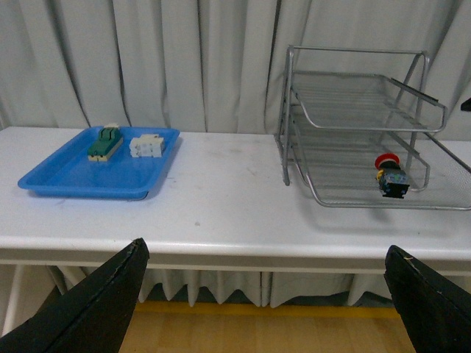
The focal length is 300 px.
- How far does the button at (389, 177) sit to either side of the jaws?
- right by 22 centimetres
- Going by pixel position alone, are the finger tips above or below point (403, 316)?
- above
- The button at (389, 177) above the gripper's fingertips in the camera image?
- yes
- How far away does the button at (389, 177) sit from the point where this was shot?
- about 44 centimetres
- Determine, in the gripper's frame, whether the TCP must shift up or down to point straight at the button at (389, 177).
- down
